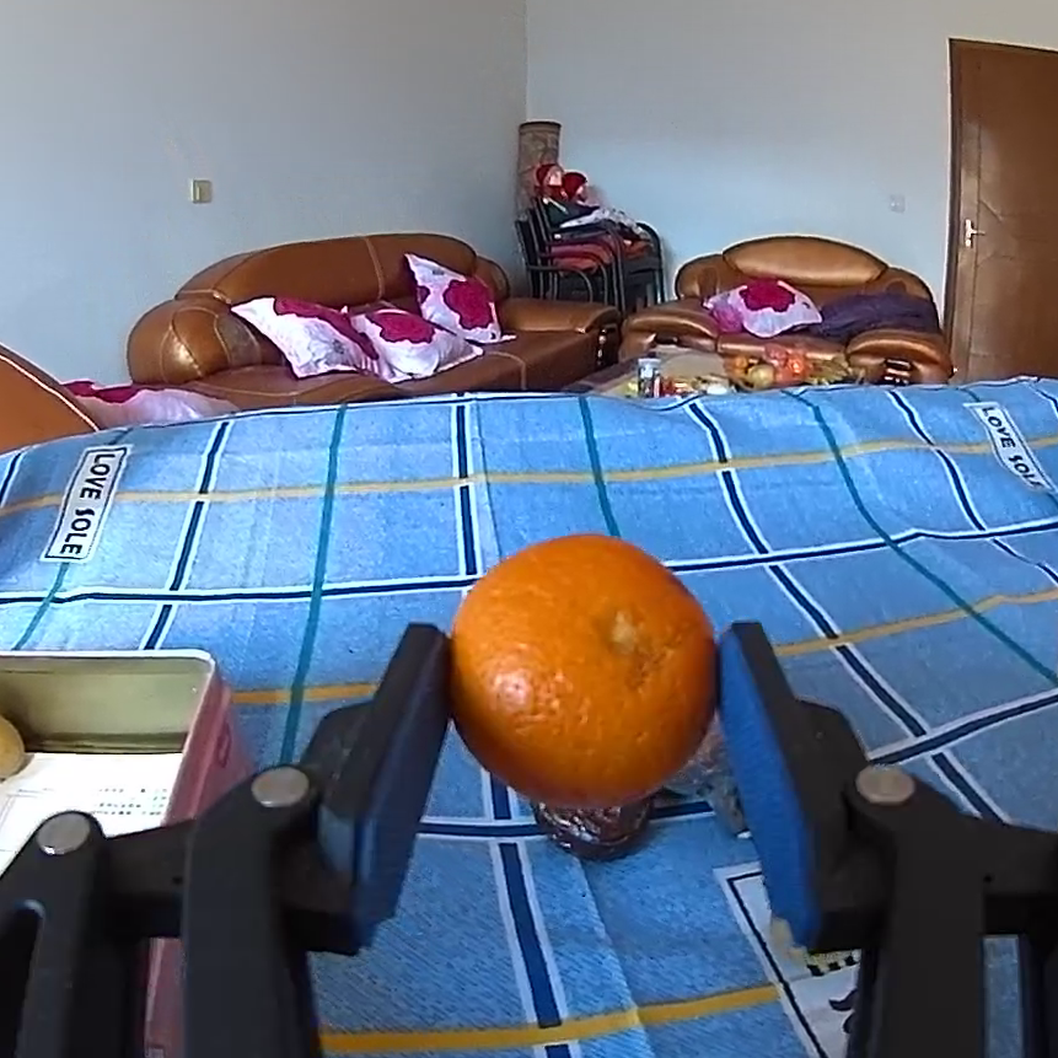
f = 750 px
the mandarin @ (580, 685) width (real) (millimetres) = 40
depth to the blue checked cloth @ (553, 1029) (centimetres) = 14.6
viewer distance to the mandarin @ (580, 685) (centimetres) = 10.5
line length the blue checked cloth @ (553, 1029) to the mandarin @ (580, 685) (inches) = 4.6
